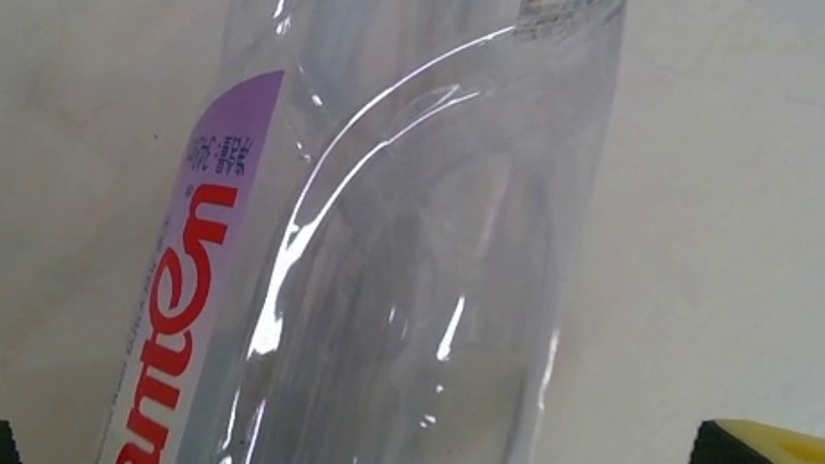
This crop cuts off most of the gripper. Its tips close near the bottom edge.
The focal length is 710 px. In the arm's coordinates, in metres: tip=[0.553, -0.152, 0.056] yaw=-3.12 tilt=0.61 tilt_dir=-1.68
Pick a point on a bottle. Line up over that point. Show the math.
Bottle: at (330, 398)
Going straight down, the gripper lands at: (334, 420)
Gap right in the image ≈ 0.000 m
Gap up in the image ≈ 0.004 m
Image right, in the arm's axes = (cos(yaw), sin(yaw)) = (cos(-3.12), sin(-3.12)) = (-1.000, -0.022)
Image up, in the arm's axes = (-sin(yaw), cos(yaw)) = (0.022, -1.000)
Move = gap right * image right + gap up * image up = 0.000 * (-1.000, -0.022) + 0.004 * (0.022, -1.000) = (0.000, -0.004) m
Goal = tip + move = (0.553, -0.152) + (0.000, -0.004) = (0.553, -0.156) m
Length of the move = sqrt(0.000^2 + (-0.004)^2) = 0.004 m
Lined up to begin with (within 0.02 m)? 0.004 < 0.02, so yes
